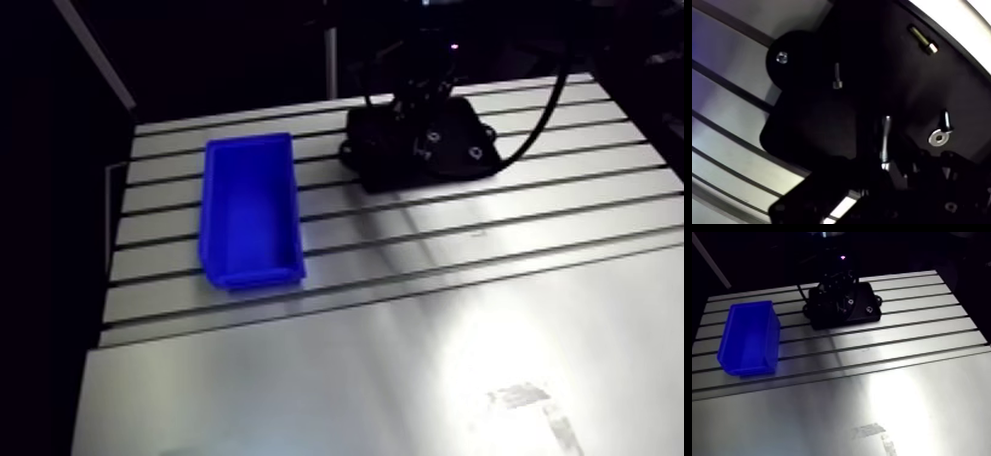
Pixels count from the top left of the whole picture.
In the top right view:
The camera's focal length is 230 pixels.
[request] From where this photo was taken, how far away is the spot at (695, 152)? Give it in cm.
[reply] Approximately 21.3 centimeters.
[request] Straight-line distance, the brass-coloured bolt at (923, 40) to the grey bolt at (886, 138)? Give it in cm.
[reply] Approximately 7.7 centimeters.
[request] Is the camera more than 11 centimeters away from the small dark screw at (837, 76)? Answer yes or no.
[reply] Yes.
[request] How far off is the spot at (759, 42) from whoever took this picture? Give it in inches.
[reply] Approximately 6.0 inches.
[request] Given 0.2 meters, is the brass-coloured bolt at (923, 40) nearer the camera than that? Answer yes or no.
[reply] Yes.
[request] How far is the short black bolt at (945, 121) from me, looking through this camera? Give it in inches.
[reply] Approximately 6.5 inches.
